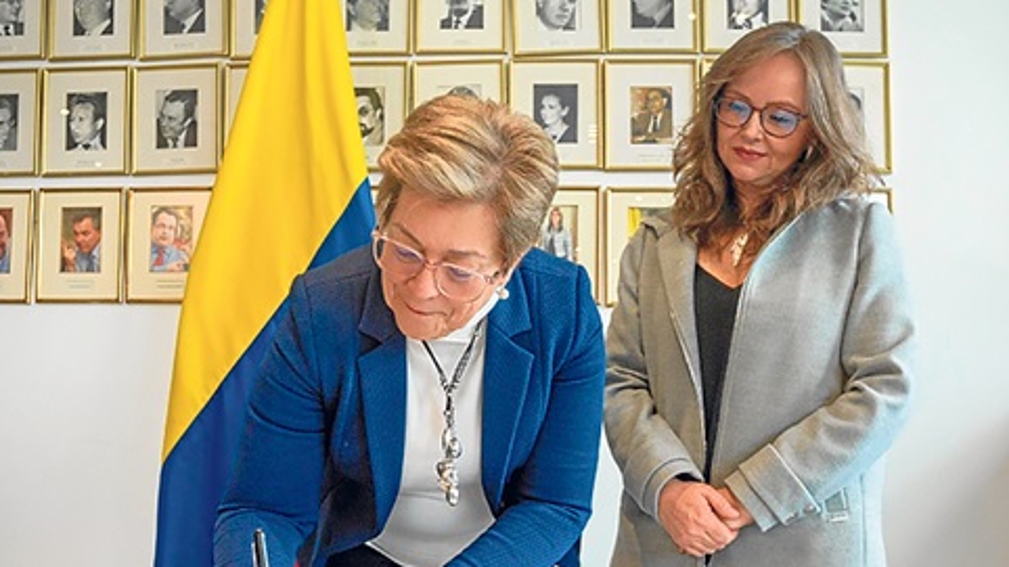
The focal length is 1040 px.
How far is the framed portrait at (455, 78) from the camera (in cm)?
273.8
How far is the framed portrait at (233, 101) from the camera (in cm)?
279.0
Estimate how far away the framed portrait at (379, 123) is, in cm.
274.6
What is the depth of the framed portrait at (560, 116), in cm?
271.3
